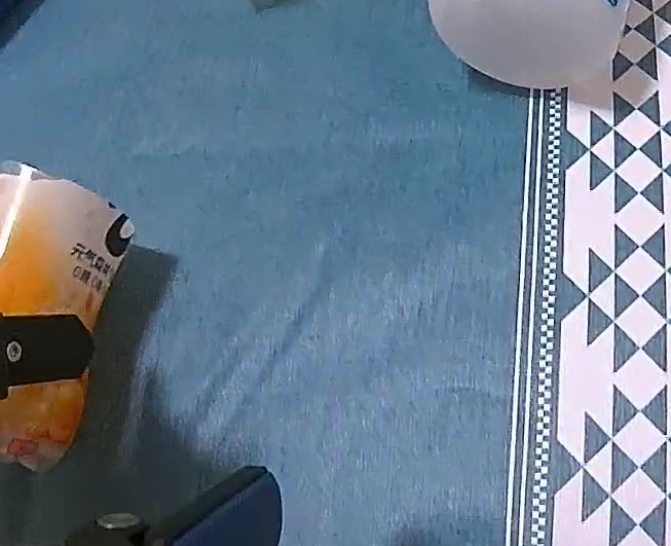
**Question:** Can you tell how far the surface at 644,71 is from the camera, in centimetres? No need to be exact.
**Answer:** Approx. 23 centimetres

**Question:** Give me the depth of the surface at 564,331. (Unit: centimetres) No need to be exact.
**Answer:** Approx. 21 centimetres

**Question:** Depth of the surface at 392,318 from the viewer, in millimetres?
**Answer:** Approx. 228 millimetres

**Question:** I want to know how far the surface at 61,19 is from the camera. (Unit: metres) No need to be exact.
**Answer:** Approx. 0.35 metres

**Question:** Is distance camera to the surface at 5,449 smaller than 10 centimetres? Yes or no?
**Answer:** No

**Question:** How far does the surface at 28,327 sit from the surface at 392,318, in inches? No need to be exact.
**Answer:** Approx. 4 inches

